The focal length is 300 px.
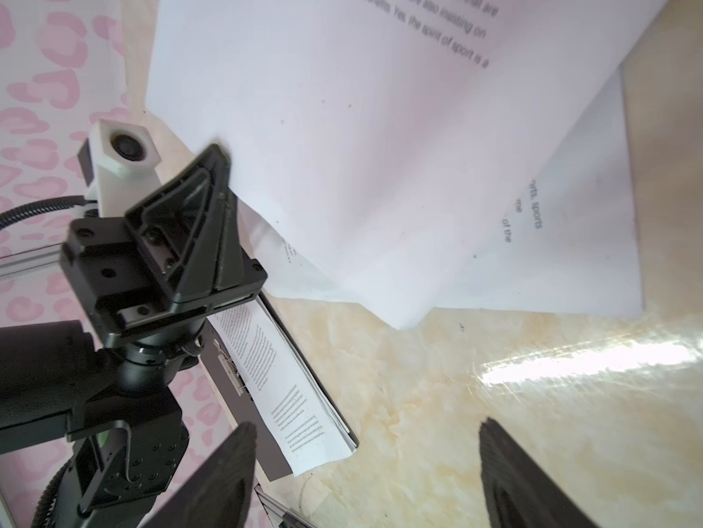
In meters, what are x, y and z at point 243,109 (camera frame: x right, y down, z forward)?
(-0.054, -0.072, 0.154)

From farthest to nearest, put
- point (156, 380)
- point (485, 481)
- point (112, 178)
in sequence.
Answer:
point (156, 380), point (112, 178), point (485, 481)

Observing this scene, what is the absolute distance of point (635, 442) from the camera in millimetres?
118

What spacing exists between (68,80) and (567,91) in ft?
2.021

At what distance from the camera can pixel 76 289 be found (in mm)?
175

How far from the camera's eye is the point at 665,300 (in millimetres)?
98

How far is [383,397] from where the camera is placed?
0.784 ft

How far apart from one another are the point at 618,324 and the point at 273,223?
0.156 m

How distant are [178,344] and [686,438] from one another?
274mm

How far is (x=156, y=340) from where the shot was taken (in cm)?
21.0

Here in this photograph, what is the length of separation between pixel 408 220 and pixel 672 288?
0.092m

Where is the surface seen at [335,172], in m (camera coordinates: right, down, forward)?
(-0.007, -0.038, 0.135)

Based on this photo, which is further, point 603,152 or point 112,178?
point 112,178

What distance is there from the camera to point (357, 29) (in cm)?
11.8

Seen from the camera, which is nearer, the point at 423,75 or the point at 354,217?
the point at 423,75

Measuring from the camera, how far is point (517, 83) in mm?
97

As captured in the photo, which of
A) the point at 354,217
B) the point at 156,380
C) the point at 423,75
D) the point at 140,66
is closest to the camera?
the point at 423,75

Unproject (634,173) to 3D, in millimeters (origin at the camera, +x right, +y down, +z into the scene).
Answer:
(92, -28, 94)

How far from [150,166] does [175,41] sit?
92 mm

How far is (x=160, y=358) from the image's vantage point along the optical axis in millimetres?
222

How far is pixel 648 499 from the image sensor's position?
0.399 feet

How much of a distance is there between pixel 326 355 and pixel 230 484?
0.209 m

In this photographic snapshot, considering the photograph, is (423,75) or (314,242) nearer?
(423,75)
